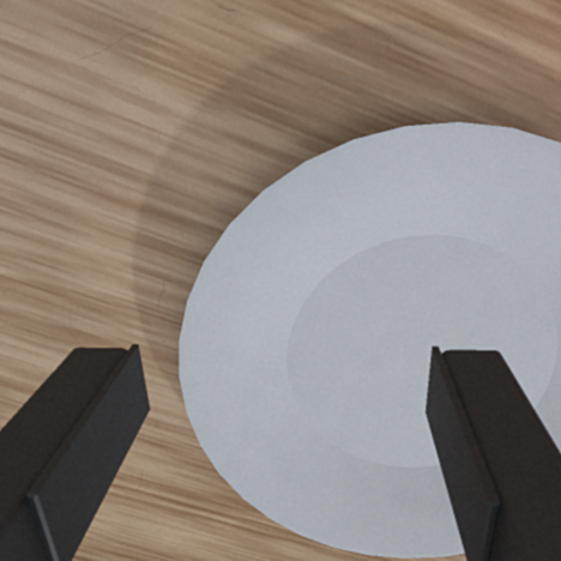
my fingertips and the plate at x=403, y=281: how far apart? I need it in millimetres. 140 mm from the fingertips.
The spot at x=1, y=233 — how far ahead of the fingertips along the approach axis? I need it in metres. Looks like 0.128 m.
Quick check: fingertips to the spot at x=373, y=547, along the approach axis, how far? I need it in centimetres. Approximately 10.6 cm.
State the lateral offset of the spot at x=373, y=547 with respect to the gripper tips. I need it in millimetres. From here, 40 mm to the right.
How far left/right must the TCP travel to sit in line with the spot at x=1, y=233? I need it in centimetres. Around 15.1 cm to the left.
